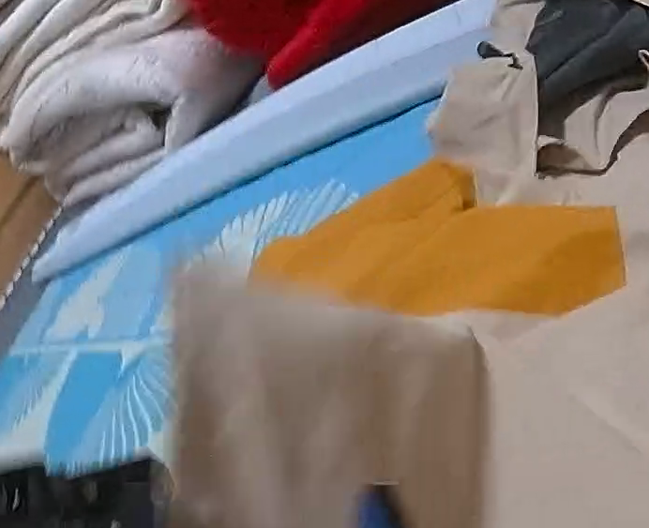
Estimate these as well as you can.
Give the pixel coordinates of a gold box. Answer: no gold box in view
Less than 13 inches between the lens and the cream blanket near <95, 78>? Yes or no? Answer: no
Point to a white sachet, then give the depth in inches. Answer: white sachet not visible
